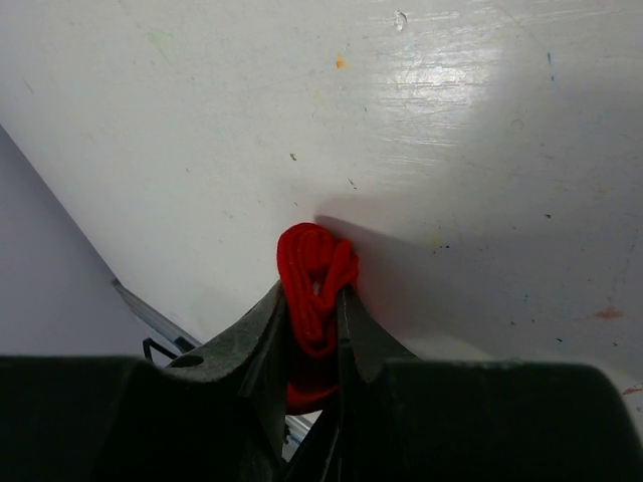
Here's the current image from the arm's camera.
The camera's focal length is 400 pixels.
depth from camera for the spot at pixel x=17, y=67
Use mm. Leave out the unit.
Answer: 284
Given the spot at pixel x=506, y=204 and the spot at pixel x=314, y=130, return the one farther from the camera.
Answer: spot at pixel x=314, y=130
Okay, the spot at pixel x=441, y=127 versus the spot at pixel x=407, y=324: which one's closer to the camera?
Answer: spot at pixel x=441, y=127
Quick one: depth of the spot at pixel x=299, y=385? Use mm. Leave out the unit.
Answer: 128
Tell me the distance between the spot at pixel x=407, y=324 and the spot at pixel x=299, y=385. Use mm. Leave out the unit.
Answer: 53
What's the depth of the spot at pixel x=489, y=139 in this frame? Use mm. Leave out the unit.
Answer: 90
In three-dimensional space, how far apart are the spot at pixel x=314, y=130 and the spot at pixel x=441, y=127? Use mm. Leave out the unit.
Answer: 44
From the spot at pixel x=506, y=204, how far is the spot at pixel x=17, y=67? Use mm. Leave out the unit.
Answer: 349
